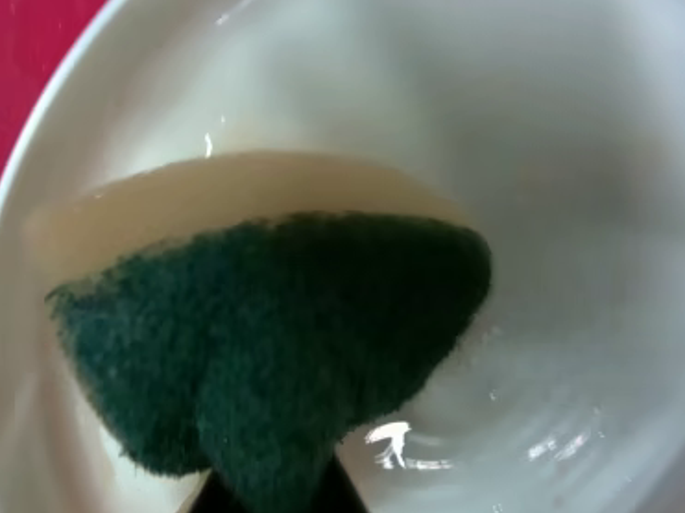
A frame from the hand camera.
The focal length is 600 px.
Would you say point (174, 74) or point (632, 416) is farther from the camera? Point (632, 416)
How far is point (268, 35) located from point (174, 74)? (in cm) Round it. Roughly 2 cm
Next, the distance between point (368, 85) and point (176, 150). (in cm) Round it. Roughly 4 cm
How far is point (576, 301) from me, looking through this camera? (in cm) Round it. Roughly 14 cm
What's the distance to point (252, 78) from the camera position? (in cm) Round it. Roughly 10 cm
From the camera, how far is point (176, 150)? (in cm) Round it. Roughly 10 cm
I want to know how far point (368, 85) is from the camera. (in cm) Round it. Roughly 11 cm
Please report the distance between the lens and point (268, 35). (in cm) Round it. Roughly 10 cm
